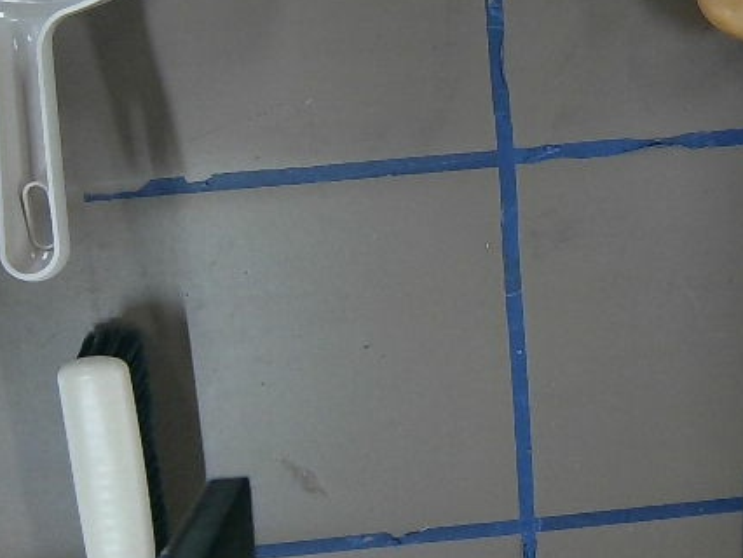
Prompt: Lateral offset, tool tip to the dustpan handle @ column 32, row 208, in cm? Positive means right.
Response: -21.1

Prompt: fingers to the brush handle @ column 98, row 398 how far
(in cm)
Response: 34.3

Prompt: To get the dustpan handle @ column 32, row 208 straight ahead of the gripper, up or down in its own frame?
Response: up

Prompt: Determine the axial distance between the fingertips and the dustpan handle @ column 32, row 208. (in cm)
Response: 24.5

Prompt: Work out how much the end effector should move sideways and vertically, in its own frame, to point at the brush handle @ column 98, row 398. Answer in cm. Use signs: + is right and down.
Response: (-19.4, 8.1)

